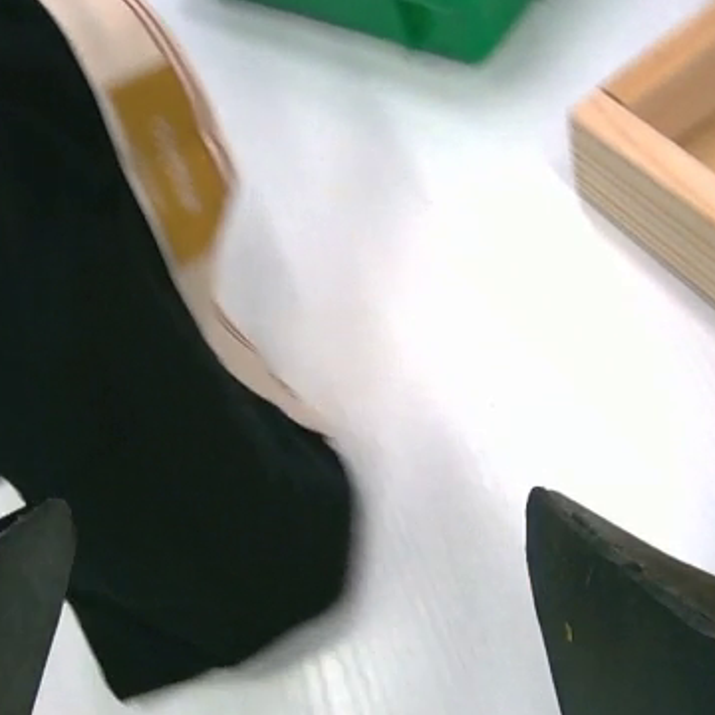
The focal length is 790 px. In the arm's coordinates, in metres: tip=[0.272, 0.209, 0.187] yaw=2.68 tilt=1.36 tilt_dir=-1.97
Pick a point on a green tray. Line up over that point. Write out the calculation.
Green tray: pixel (459, 12)
Where the gripper would land: (452, 657)
Gap right in the picture ≈ 0.037 m
Gap up in the picture ≈ 0.283 m
Picture right, in the arm's axes = (cos(yaw), sin(yaw)) = (cos(2.68), sin(2.68)) = (-0.895, 0.445)
Picture up, in the arm's axes = (-sin(yaw), cos(yaw)) = (-0.445, -0.895)
Move = gap right × picture right + gap up × picture up = 0.037 × (-0.895, 0.445) + 0.283 × (-0.445, -0.895) = (-0.159, -0.237) m
New position = tip + move = (0.272, 0.209) + (-0.159, -0.237) = (0.113, -0.028) m
Length of the move = √((-0.159)² + (-0.237)²) = 0.285 m
Lined up before moving (within 0.02 m)? 0.285 ≥ 0.02, so no
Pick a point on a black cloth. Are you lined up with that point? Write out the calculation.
Black cloth: pixel (22, 316)
Where the gripper would land: (452, 657)
Gap right in the picture ≈ -0.083 m
Gap up in the picture ≈ 0.070 m
Picture right, in the arm's axes = (cos(yaw), sin(yaw)) = (cos(2.68), sin(2.68)) = (-0.895, 0.445)
Picture up, in the arm's axes = (-sin(yaw), cos(yaw)) = (-0.445, -0.895)
Move = gap right × picture right + gap up × picture up = -0.083 × (-0.895, 0.445) + 0.070 × (-0.445, -0.895) = (0.043, -0.100) m
New position = tip + move = (0.272, 0.209) + (0.043, -0.100) = (0.315, 0.109) m
Length of the move = √(0.043² + (-0.100)²) = 0.109 m
Lined up (within 0.02 m)? 0.109 ≥ 0.02, so no
